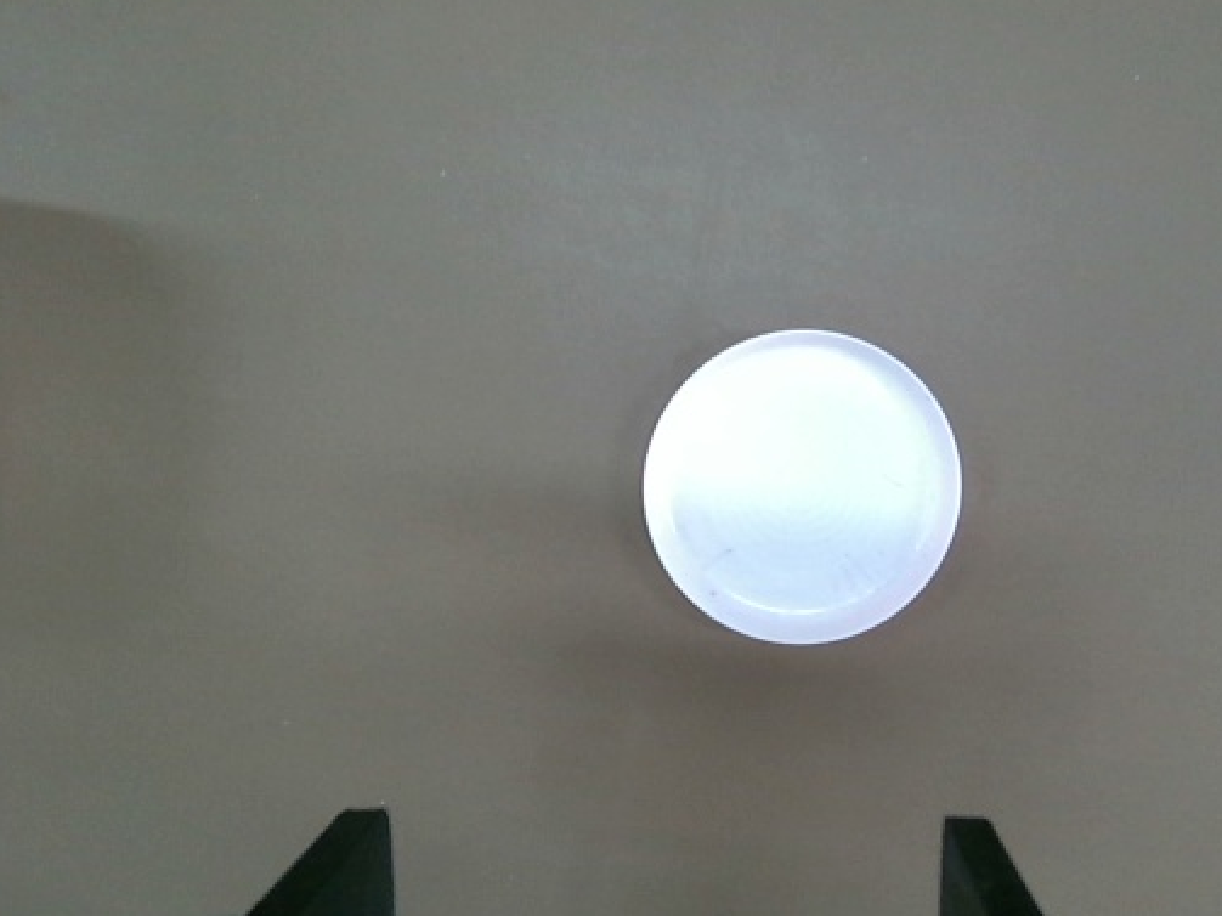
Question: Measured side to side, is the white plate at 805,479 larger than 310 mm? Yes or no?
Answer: No.

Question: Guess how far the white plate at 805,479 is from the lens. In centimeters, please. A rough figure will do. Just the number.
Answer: 55

